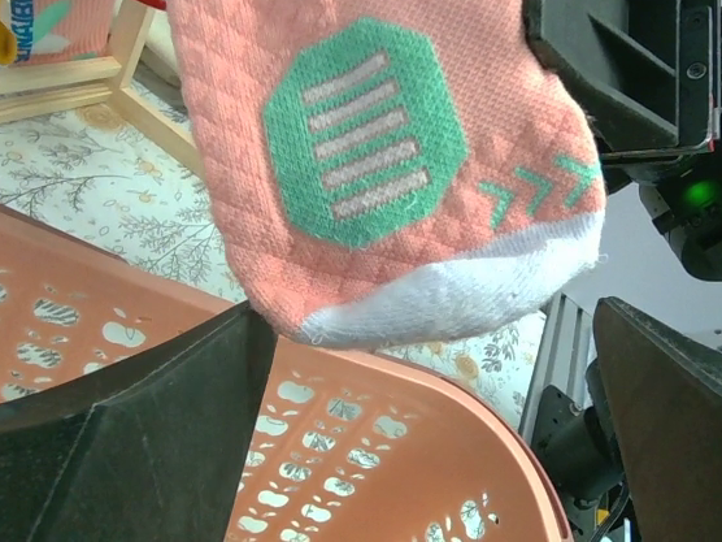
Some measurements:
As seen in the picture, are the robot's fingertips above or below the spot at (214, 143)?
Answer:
below
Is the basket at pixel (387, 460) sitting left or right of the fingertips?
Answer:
left
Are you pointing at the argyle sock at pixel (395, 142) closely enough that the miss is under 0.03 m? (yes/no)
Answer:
no
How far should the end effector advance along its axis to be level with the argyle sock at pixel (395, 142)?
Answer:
roughly 1.4 cm
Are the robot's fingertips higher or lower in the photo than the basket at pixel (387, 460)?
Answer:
higher
